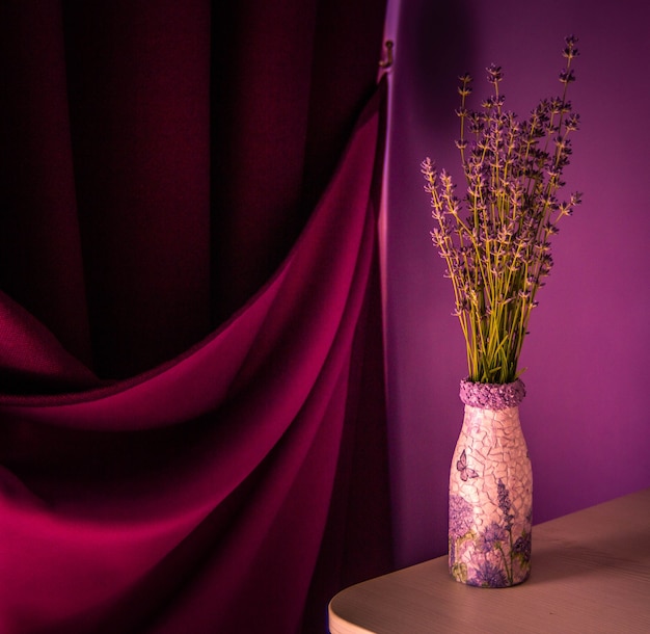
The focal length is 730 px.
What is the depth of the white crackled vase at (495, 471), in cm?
94.5
